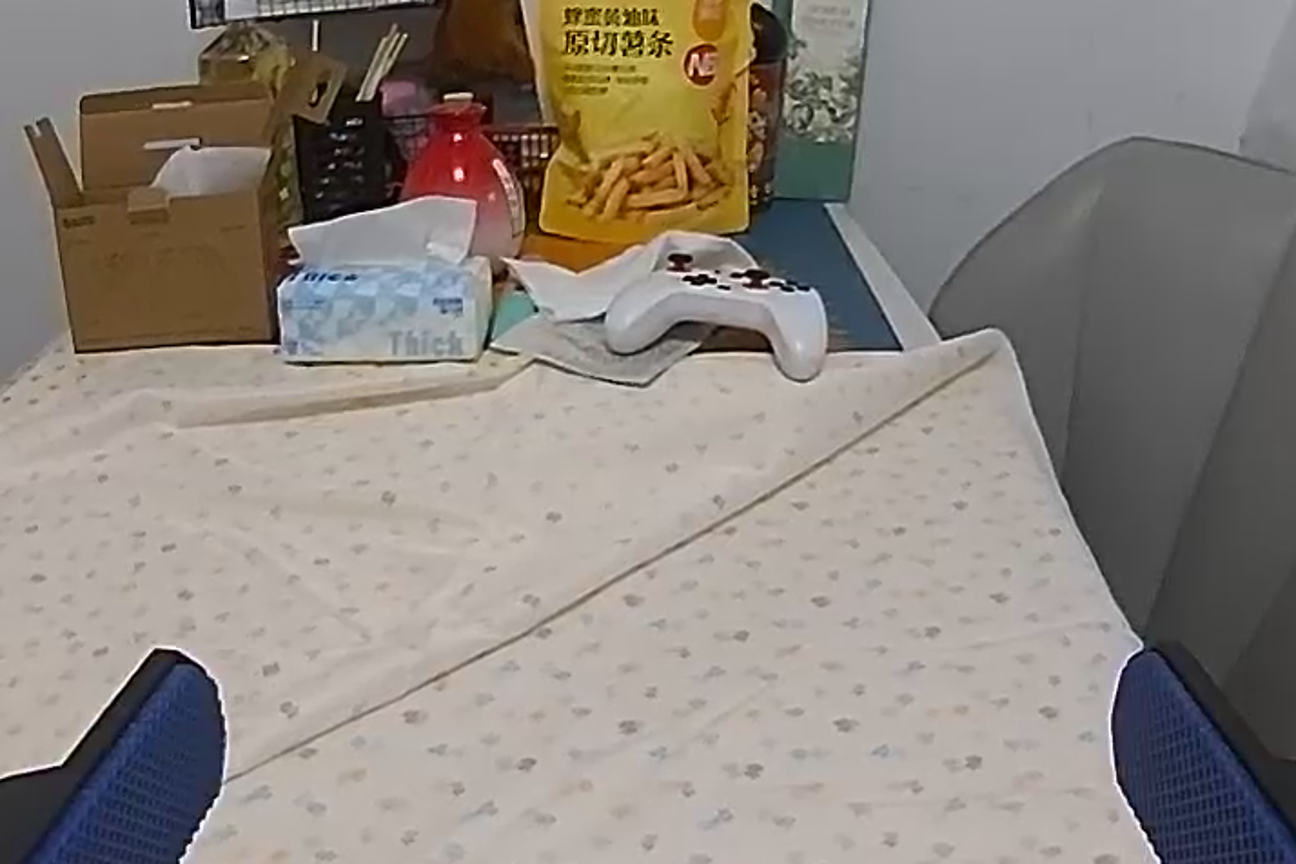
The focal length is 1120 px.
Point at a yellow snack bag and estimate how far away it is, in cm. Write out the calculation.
Position in the image: (647, 13)
Opposite edges: (545, 83), (746, 88)
Span in pixels = √((746 - 545)² + (88 - 83)²) = 201 px
Actual span ≈ 17.9 cm
Distance = focal length × actual span / span in pixels = 1120 × 17.9 / 201 = 99.7 cm
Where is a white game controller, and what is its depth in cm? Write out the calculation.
Position in the image: (687, 291)
Opposite edges: (616, 297), (826, 329)
Span in pixels = √((826 - 616)² + (329 - 297)²) = 212 px
Actual span ≈ 14.7 cm
Distance = focal length × actual span / span in pixels = 1120 × 14.7 / 212 = 77.7 cm
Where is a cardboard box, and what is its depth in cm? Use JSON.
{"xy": [153, 267], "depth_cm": 74.2}
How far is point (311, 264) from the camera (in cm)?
74.6
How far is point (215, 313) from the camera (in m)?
0.761
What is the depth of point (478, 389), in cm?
71.6
